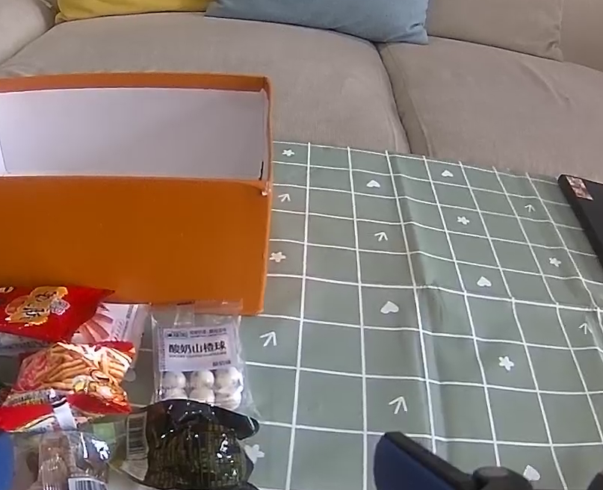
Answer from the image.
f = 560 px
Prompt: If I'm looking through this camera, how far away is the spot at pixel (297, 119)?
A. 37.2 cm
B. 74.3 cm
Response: B

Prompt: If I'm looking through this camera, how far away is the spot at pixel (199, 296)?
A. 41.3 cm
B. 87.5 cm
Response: A

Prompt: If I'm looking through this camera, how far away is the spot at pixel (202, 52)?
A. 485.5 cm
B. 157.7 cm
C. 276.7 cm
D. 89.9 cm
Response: D

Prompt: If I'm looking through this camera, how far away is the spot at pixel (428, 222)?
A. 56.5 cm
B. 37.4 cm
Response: A

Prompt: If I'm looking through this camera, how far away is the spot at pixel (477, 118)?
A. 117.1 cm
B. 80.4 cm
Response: B

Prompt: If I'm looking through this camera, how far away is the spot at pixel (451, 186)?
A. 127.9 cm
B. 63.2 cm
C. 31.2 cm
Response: B

